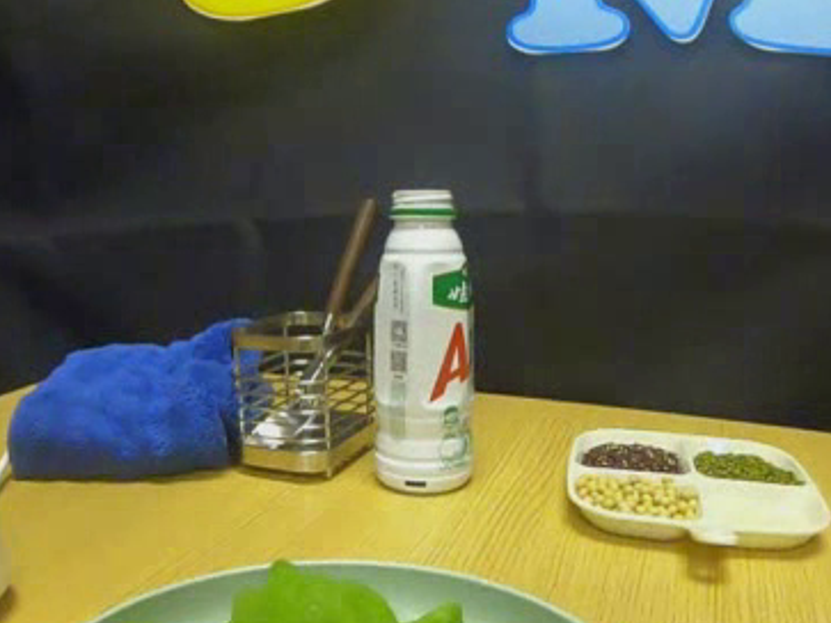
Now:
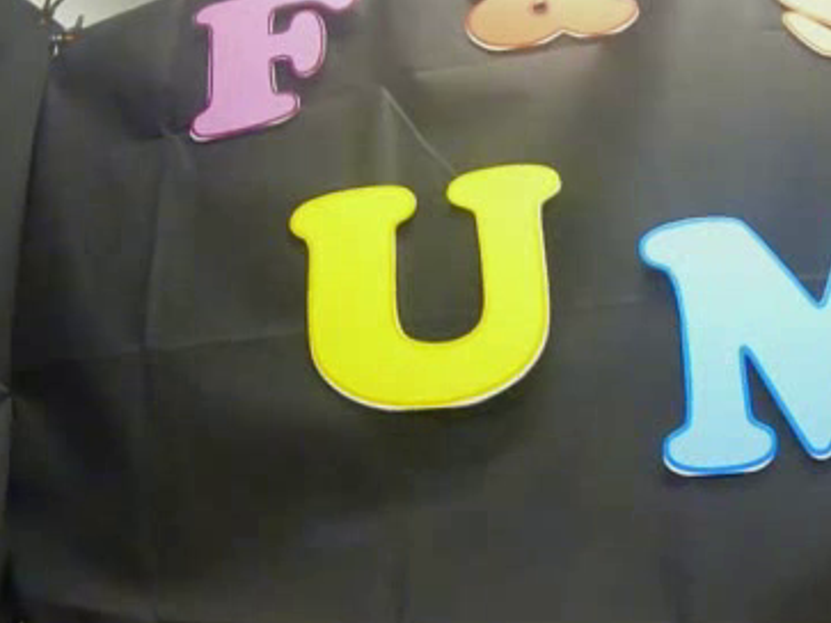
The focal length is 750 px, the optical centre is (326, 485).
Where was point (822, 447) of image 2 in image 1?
[683, 32]
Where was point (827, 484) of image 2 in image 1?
[692, 68]
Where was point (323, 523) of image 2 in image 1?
[188, 139]
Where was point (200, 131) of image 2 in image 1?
out of view
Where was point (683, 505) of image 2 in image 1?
[531, 86]
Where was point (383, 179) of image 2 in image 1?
out of view
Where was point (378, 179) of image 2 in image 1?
out of view
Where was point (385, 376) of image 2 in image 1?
out of view
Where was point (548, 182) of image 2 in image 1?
out of view
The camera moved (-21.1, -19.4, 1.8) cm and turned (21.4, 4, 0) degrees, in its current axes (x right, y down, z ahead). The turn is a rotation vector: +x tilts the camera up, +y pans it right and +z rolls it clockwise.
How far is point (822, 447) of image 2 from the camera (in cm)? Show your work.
Same point in image 1: (683, 32)
Lens distortion: too large to triangulate
Estimated depth ≈ 61.0 cm
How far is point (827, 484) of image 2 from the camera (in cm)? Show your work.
Same point in image 1: (692, 68)
Lens distortion: too large to triangulate
Estimated depth ≈ 60.9 cm
